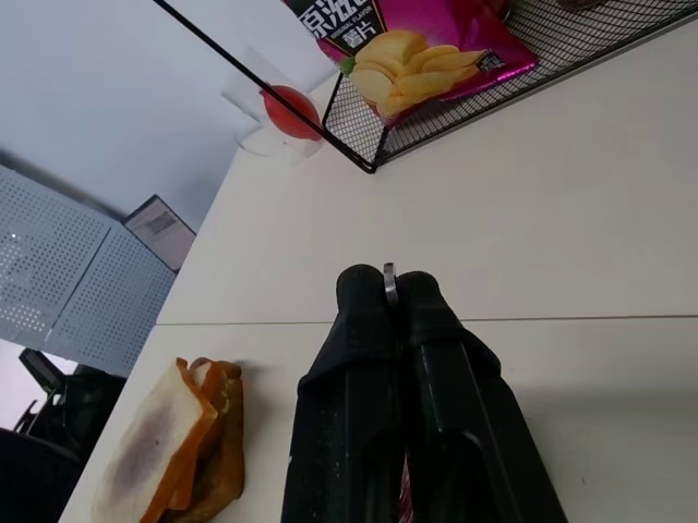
<question>does pixel (290, 242) sit further than 83 centimeters away from the lens
Answer yes or no.</question>
<answer>no</answer>
<question>How do pixel (689, 324) and pixel (202, 470) compare, which is closer to the camera?</question>
<answer>pixel (689, 324)</answer>
<question>How far off is pixel (628, 207) from whoever took this picture?</question>
<answer>19.8 centimeters</answer>
<question>Which one is closer to the lens, pixel (256, 108) or pixel (592, 454), in this image?</question>
<answer>pixel (592, 454)</answer>
<question>Is the camera more than 10 centimeters away from pixel (524, 243)? Answer yes or no.</question>
<answer>yes</answer>
